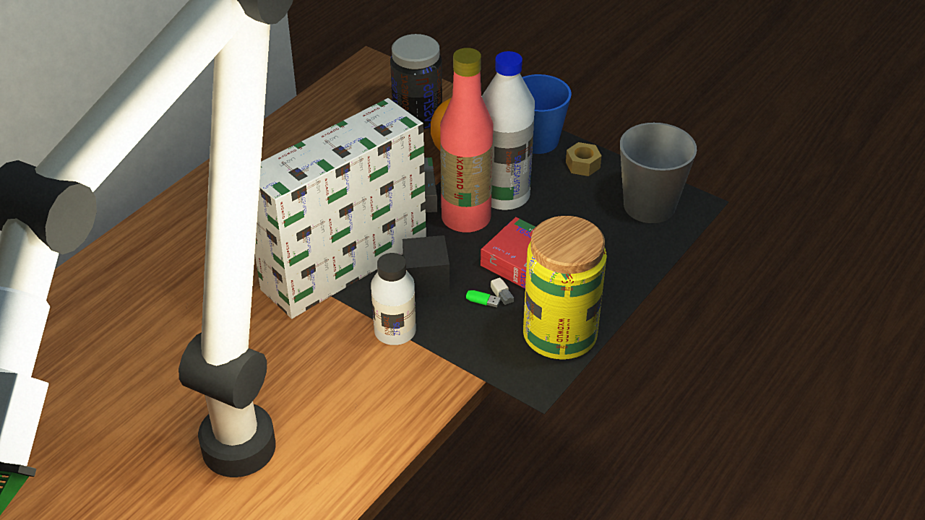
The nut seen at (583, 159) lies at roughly 1.52 metres from the camera.
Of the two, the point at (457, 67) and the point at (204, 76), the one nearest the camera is the point at (457, 67).
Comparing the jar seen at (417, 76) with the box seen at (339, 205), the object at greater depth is the jar.
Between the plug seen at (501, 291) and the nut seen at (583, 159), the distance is 0.25 metres.
